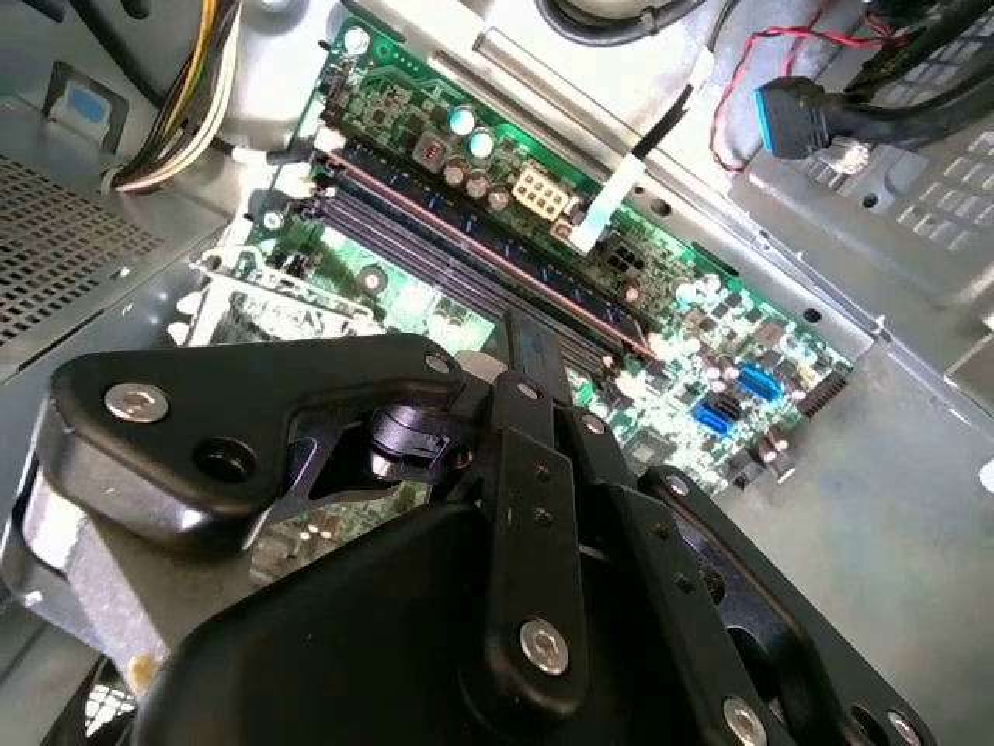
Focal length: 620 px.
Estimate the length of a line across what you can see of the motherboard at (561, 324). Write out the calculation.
True span ≈ 24.0 cm
Edge pixels: (276, 177), (790, 443)
Span in the image = √((790 - 276)² + (443 - 177)²) = 579 px
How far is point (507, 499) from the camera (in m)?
0.083
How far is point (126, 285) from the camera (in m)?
0.182
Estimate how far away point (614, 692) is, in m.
0.069
